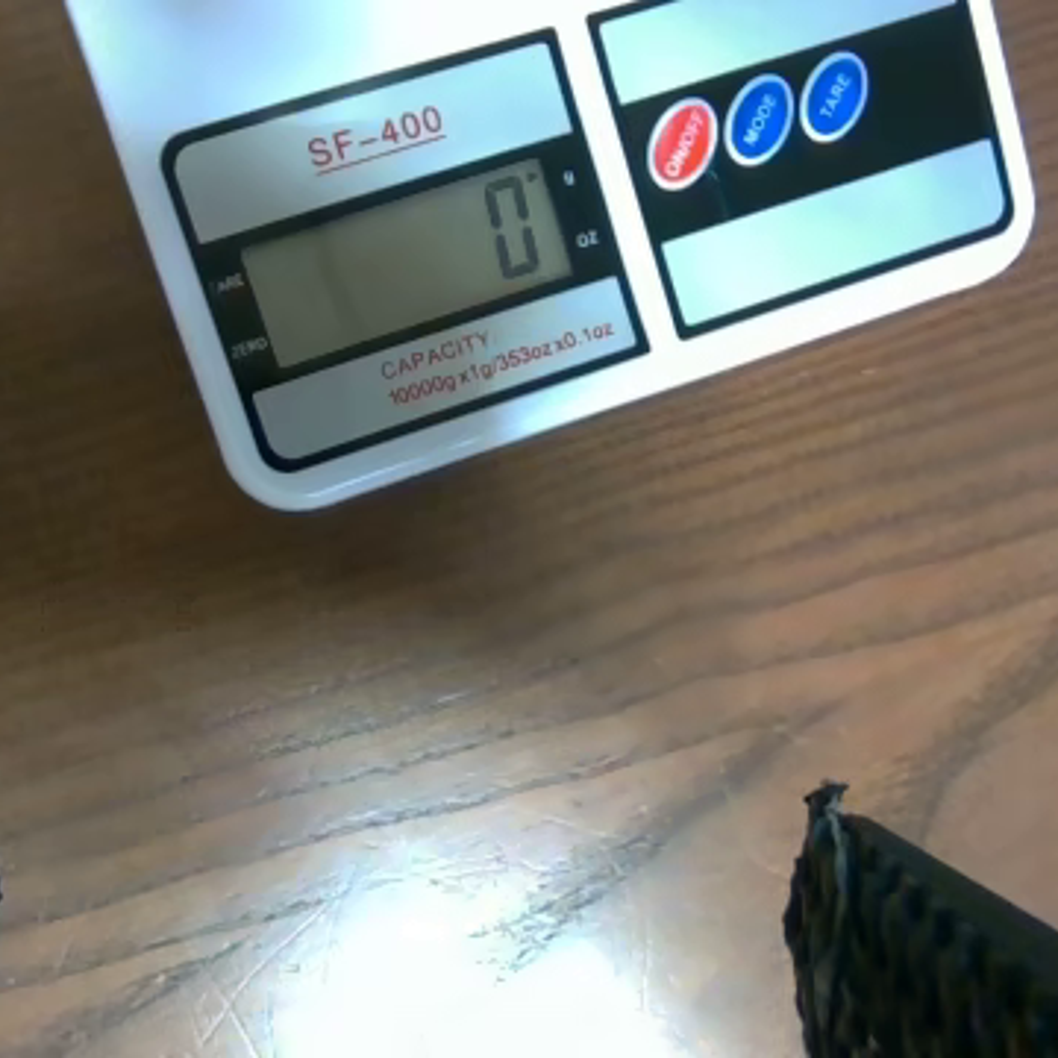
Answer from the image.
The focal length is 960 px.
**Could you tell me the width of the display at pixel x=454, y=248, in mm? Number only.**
20

